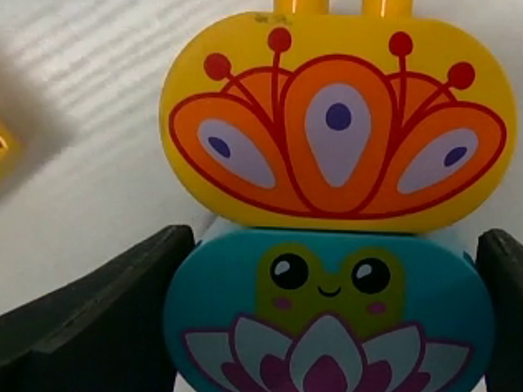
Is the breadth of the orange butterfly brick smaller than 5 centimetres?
yep
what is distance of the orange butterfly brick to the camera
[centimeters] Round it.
In camera coordinates, the orange butterfly brick has a depth of 11 centimetres.
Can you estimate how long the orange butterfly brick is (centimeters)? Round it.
Along its longest axis, the orange butterfly brick measures 6 centimetres.
